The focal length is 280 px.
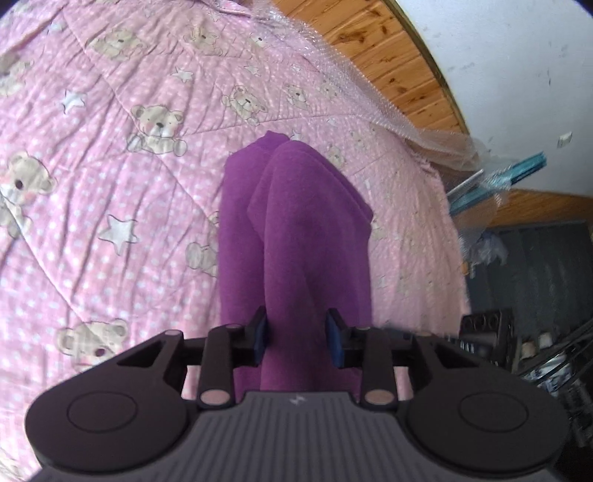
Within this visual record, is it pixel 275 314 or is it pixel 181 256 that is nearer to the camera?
pixel 275 314

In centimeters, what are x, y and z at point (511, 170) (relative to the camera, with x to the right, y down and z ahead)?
(94.2, -36.5, 92.0)

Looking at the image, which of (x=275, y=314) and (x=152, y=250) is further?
(x=152, y=250)

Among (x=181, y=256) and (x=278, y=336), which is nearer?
(x=278, y=336)

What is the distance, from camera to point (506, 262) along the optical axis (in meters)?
1.751

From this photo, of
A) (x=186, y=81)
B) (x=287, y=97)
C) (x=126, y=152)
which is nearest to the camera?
(x=126, y=152)

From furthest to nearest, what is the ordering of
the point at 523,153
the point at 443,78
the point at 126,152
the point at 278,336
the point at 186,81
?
the point at 523,153, the point at 443,78, the point at 186,81, the point at 126,152, the point at 278,336

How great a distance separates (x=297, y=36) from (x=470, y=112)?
0.592 meters

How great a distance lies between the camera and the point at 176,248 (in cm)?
18.5

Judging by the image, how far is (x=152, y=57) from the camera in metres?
0.198

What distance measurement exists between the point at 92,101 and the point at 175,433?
0.763 ft

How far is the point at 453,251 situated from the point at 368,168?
1.972 ft

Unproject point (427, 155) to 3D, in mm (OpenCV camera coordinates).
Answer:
(438, -329, 827)

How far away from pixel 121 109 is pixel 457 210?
130.2cm

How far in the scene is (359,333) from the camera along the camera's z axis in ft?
0.327

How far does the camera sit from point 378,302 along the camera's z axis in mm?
376

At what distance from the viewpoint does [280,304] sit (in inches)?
5.26

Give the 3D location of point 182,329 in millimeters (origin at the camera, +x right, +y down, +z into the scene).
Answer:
(-79, 52, 172)

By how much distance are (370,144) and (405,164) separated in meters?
0.222

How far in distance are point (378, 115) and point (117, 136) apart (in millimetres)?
571

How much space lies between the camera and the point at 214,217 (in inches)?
8.50

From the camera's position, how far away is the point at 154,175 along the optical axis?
18.4 cm

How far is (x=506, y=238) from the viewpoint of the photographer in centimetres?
180.3
